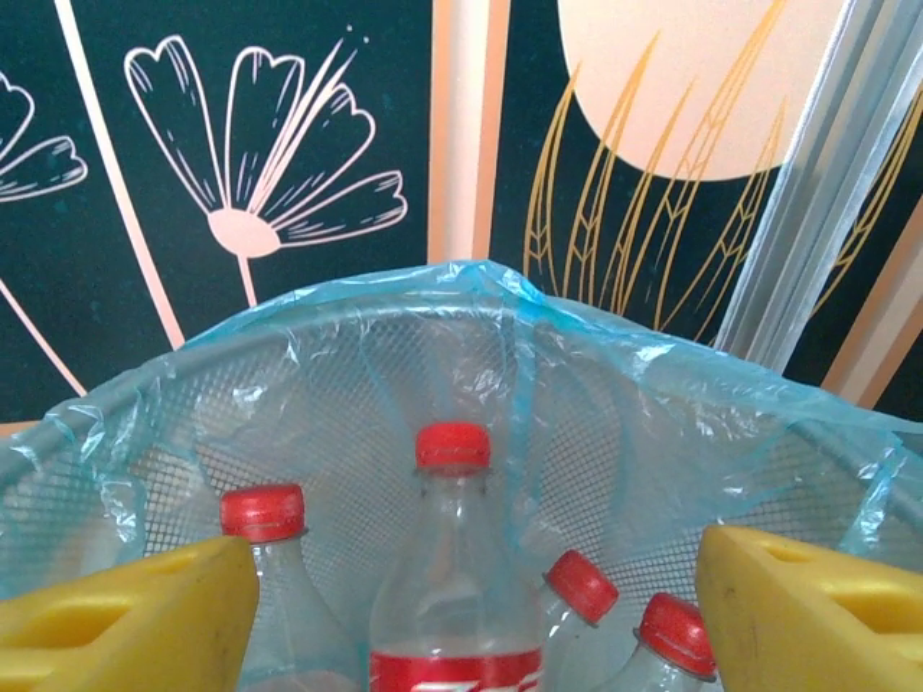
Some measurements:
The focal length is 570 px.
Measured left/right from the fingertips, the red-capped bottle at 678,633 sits 6.7 centimetres right.
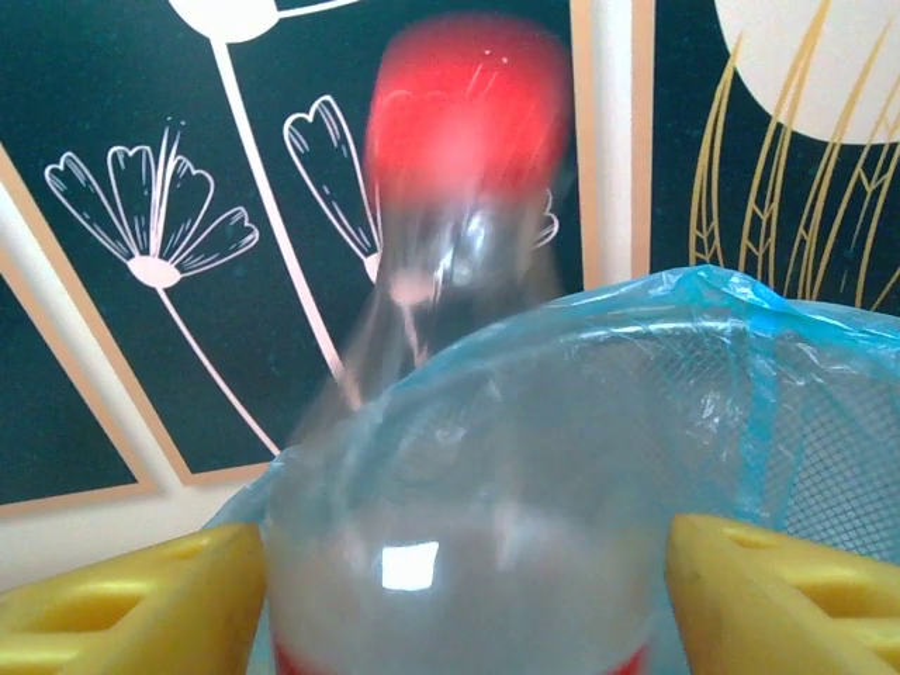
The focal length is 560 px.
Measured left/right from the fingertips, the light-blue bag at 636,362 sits 5.8 centimetres right.
